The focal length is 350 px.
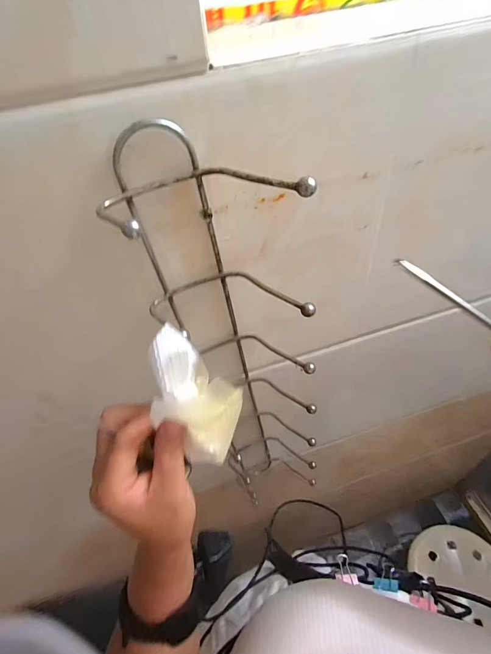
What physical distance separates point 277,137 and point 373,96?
0.07 metres

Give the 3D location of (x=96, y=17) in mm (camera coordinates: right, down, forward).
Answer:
(-73, -152, 169)

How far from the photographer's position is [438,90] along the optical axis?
246mm

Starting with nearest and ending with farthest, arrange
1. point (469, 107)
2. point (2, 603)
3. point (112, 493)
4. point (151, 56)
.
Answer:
point (151, 56)
point (112, 493)
point (469, 107)
point (2, 603)

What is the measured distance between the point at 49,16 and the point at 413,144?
250mm

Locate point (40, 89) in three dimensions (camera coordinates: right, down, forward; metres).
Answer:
(-0.108, -0.125, 0.182)

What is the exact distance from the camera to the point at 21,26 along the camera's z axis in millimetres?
164

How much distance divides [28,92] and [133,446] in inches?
8.31

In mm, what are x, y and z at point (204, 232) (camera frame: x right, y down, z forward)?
(-31, -73, 266)

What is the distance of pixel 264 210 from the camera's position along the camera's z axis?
272 mm

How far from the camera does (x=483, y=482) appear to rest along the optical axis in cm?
124.2

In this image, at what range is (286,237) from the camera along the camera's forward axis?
29.7cm

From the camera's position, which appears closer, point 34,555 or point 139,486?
point 139,486

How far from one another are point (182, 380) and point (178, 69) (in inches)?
7.14

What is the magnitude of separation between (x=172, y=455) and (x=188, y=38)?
246 mm

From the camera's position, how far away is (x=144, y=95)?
0.20m

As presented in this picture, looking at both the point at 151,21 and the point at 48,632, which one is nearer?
the point at 151,21

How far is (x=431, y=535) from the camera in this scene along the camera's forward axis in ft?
3.33

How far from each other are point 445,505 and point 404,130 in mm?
1467

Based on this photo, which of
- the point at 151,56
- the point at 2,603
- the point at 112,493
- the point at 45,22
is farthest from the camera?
the point at 2,603

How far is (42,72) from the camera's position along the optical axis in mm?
177

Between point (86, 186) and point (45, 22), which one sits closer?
point (45, 22)

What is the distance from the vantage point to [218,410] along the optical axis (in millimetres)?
230
